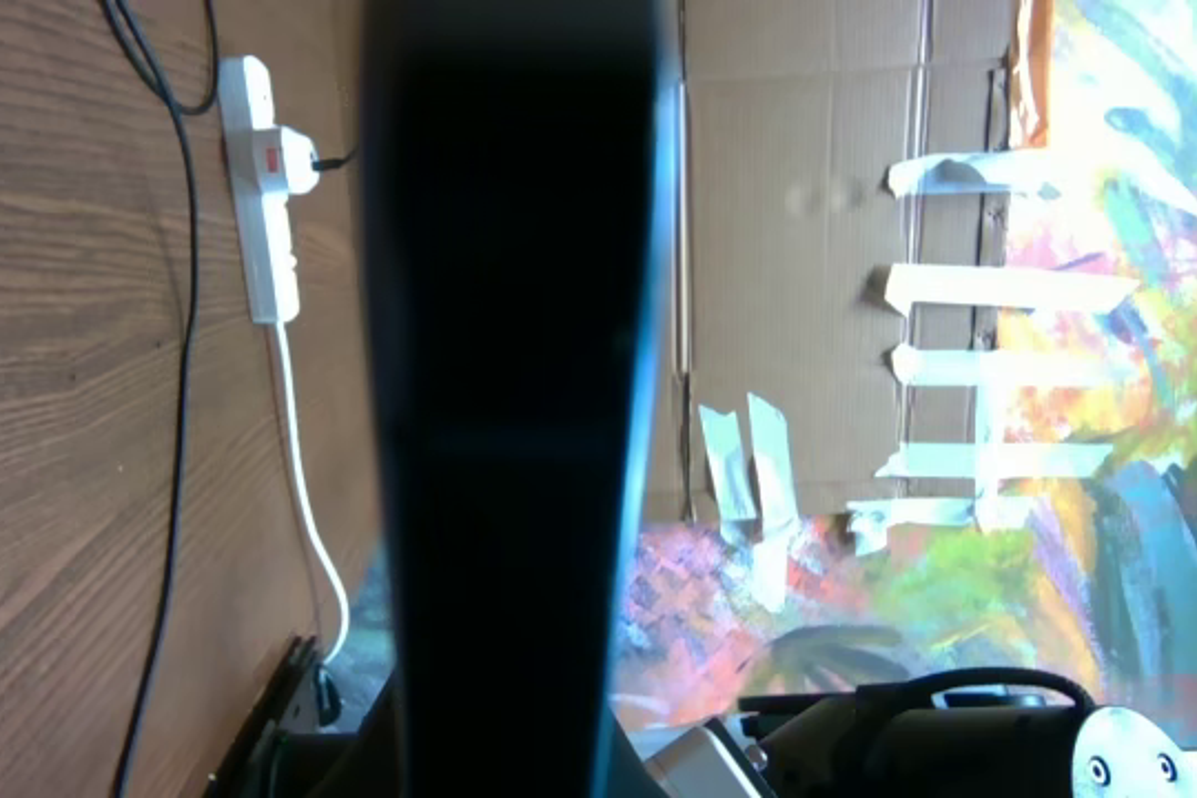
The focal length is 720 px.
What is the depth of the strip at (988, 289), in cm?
99.9
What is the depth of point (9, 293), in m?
0.314
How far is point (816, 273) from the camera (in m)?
0.985
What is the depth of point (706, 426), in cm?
103.6
